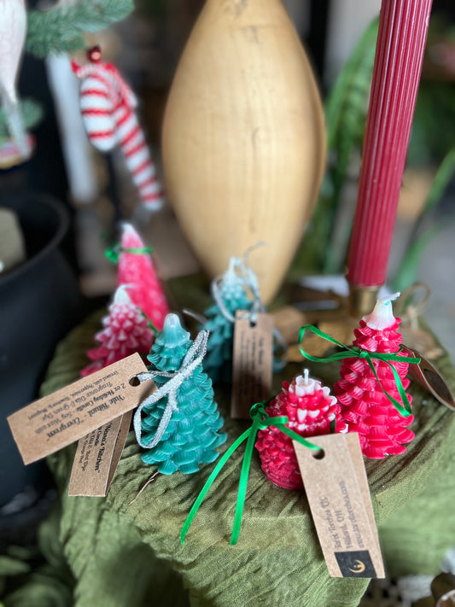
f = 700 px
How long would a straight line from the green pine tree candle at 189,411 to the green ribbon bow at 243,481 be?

39mm

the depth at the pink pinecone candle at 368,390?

317mm

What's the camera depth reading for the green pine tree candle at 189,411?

318mm

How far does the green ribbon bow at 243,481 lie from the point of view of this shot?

307mm

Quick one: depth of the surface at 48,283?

424mm

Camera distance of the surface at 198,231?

424mm

